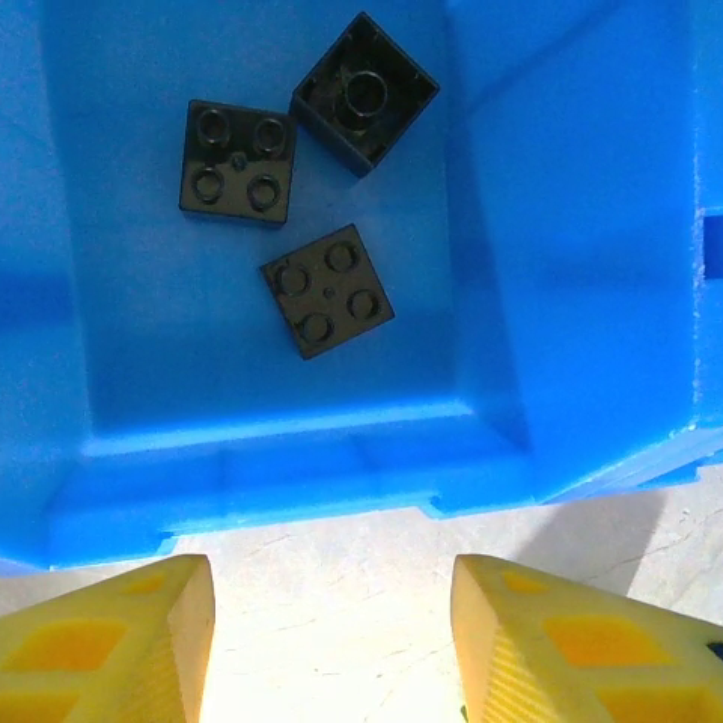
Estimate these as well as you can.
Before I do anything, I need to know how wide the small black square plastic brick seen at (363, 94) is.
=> 31 millimeters
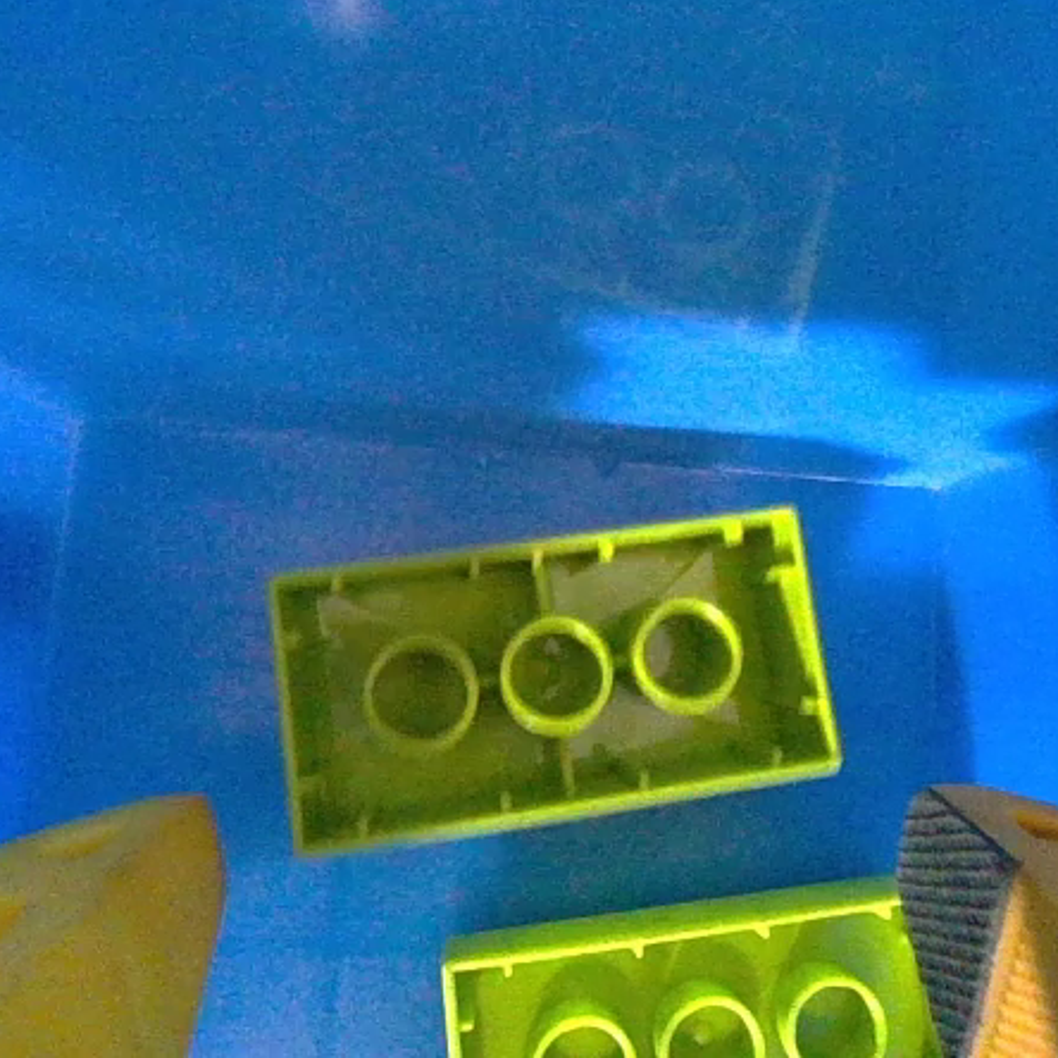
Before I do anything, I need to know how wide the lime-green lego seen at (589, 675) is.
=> 34 millimeters
